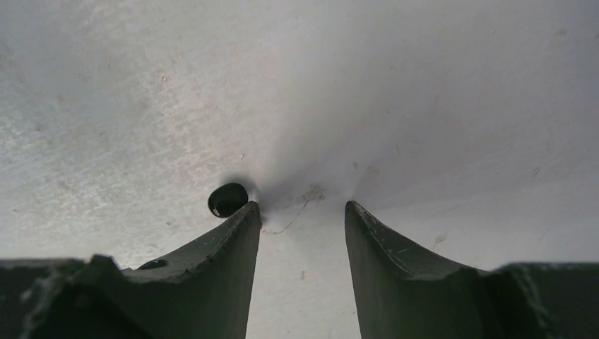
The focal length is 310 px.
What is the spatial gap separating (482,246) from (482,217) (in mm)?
20

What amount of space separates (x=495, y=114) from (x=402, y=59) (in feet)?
0.15

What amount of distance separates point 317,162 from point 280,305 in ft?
0.34

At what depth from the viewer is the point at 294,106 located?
0.419 ft

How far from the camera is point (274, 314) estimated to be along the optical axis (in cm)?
19.3

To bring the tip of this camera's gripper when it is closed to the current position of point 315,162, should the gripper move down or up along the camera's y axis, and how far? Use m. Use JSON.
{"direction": "up", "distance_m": 0.021}

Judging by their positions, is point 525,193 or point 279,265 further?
point 279,265

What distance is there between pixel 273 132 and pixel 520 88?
0.10 metres

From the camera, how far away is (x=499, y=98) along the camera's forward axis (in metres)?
0.12

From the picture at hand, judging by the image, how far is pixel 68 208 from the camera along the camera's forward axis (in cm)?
15.9

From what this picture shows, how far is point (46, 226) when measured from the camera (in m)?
0.17

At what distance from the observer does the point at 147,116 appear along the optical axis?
0.434ft

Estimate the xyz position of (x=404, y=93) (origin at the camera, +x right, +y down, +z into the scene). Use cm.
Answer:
(4.1, -3.1, 12.3)

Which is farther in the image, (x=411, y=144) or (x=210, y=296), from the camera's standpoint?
(x=411, y=144)

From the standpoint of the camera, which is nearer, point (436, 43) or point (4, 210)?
point (436, 43)

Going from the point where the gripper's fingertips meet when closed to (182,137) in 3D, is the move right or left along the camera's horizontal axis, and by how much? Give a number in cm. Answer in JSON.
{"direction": "left", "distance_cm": 5.3}

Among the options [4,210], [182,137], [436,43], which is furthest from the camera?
[4,210]

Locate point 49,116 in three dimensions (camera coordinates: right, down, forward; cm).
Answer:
(-11.3, -2.4, 13.4)

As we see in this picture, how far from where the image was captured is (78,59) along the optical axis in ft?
0.40

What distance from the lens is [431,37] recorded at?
11.2 cm

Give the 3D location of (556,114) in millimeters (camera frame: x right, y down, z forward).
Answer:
(105, -23, 124)

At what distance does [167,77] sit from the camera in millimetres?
124

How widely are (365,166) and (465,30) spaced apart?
65 millimetres

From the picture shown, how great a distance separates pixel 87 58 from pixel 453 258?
0.20 m

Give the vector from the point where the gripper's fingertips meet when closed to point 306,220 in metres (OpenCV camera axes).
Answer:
(0.003, 0.008, 0.006)

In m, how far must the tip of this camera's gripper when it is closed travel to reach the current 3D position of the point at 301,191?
0.008

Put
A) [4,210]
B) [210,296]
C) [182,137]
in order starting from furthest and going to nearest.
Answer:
[4,210] → [182,137] → [210,296]
